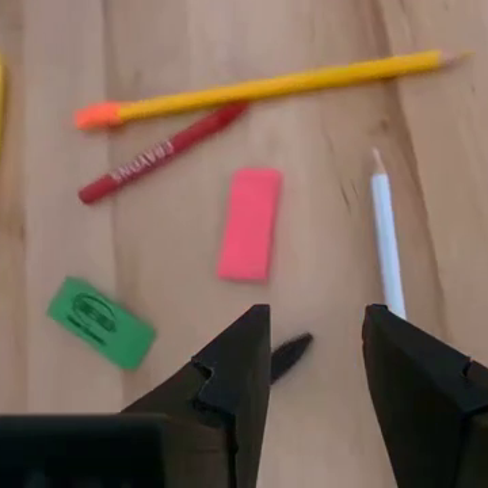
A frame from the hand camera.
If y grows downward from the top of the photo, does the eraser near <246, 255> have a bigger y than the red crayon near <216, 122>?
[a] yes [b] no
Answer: a
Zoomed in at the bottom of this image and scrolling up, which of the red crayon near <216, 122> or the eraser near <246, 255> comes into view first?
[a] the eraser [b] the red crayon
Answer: a
